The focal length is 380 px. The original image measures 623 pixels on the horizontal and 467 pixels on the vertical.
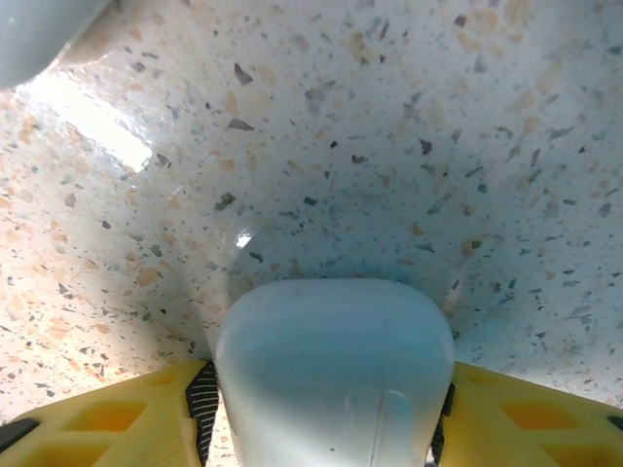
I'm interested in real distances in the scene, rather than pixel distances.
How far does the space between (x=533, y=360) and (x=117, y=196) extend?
98mm

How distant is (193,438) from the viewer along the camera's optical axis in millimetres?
78

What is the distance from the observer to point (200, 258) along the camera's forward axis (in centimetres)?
7.4

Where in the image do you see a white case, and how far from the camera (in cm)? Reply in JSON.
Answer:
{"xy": [336, 350], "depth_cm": 6.3}

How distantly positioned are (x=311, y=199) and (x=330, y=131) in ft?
0.04

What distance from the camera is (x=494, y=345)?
0.289 feet

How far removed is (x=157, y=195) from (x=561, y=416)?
80 mm

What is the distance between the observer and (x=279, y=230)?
0.07 meters

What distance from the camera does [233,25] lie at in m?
0.05

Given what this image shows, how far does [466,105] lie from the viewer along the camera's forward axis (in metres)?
0.06

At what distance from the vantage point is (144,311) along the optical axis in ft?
0.27

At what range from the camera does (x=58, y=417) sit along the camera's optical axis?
63mm

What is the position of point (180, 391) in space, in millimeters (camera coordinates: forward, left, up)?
(73, 25, -30)

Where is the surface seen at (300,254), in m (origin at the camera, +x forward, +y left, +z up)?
(0.074, 0.002, -0.003)

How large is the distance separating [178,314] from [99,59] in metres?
0.05
